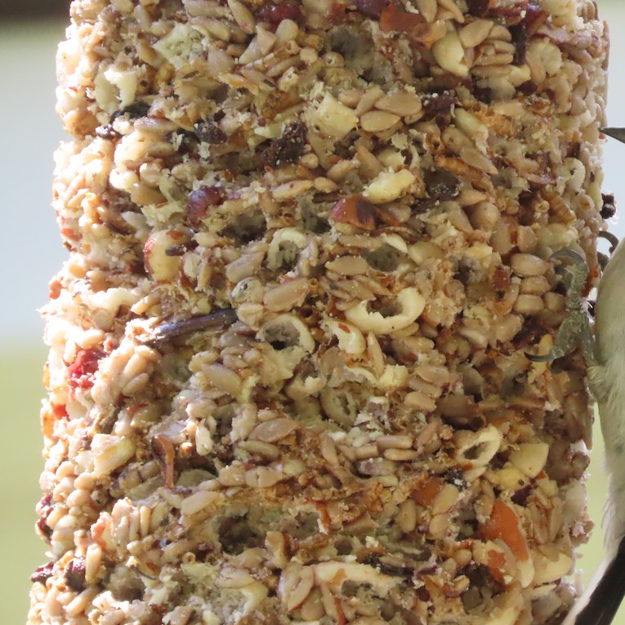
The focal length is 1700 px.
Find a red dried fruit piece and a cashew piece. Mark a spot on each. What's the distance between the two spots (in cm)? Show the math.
Red dried fruit piece: at (506, 529), depth ≈ 37.4 cm
Cashew piece: at (392, 322), depth ≈ 36.1 cm
Difference across the image ≈ 5.1 cm
Depth difference = 37.4 - 36.1 = 1.3 cm
Distance = √(difference across the image² + depth difference²) = √(5.1² + 1.3²) = 5.3 cm
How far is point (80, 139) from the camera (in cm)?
39.0
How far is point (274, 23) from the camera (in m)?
0.36
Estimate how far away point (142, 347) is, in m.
0.37
